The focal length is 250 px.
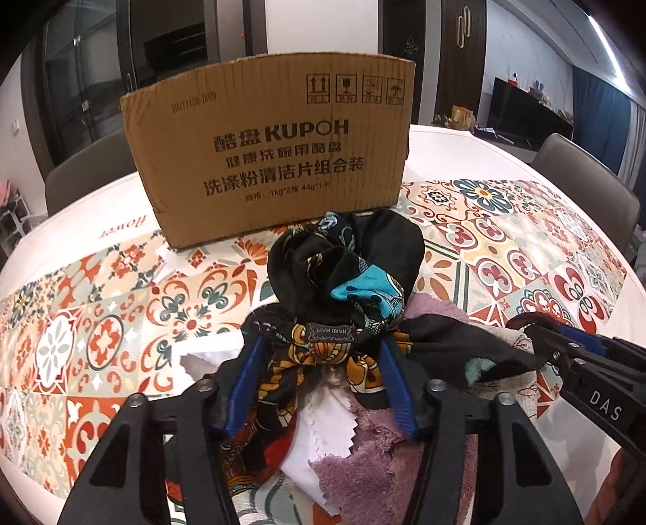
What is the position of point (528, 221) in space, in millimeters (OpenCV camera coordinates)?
(282, -72, 243)

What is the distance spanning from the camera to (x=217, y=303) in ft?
0.56

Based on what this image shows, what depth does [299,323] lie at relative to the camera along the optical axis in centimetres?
11.1

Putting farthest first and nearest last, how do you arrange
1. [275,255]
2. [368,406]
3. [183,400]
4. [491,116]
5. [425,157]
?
[491,116] > [425,157] > [275,255] > [368,406] > [183,400]

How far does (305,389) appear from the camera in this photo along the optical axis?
0.12 m

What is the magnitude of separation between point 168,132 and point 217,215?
83mm

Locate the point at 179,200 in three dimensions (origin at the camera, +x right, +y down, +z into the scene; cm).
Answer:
(-11.4, -6.0, 17.0)

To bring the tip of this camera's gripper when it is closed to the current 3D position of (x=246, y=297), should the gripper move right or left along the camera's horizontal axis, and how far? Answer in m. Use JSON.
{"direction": "left", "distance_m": 0.052}

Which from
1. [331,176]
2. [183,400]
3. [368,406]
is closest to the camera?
[183,400]

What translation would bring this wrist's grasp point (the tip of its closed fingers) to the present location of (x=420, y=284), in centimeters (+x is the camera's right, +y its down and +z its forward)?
(7.6, -2.8, 4.7)

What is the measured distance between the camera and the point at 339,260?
0.12 meters

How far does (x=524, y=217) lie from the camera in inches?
9.82

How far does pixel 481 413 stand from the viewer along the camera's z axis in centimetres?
6.1

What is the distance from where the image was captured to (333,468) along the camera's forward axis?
0.08m

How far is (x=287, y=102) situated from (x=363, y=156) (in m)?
0.08

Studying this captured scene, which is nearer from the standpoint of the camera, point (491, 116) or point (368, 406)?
point (368, 406)

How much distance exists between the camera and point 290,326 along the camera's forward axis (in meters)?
0.11

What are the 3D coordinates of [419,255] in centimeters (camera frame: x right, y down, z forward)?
(6.1, -1.2, 14.5)

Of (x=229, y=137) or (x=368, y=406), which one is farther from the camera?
(x=229, y=137)

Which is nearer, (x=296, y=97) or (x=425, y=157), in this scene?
(x=296, y=97)

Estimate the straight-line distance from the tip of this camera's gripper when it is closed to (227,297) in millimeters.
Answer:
82

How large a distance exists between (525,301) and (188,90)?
307 millimetres

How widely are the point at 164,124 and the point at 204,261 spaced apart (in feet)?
0.39

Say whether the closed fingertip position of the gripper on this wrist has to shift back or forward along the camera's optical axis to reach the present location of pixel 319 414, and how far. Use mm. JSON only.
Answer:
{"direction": "back", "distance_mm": 21}

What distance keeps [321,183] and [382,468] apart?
0.661 ft

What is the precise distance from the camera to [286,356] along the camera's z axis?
0.343ft

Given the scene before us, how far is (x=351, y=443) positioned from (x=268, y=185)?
0.18m
